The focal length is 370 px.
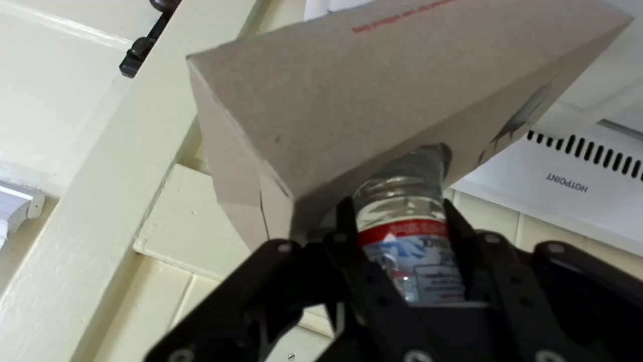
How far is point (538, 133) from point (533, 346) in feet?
1.232

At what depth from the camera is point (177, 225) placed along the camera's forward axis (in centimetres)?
38.1

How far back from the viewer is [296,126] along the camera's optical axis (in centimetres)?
13.6

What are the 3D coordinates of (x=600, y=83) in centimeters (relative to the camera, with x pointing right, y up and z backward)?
(21.6, 7.8, -28.9)

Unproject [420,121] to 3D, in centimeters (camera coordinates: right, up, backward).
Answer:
(3.8, 2.4, -14.4)

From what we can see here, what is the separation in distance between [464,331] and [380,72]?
4.16 inches

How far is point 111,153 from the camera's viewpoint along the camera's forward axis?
40.0 centimetres

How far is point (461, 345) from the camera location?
0.083 metres

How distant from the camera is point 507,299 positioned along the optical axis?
3.49 inches

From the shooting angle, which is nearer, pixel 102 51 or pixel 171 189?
pixel 171 189

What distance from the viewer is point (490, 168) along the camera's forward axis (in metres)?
0.393

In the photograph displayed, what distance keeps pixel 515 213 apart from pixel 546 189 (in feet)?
0.177

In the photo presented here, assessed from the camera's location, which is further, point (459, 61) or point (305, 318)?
point (305, 318)

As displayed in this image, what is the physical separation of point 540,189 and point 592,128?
0.084 m

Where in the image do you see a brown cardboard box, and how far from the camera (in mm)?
(351, 101), 144 mm

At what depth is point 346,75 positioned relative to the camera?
151 mm

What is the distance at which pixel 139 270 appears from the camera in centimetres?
38.0

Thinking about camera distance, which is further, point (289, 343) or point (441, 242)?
point (289, 343)
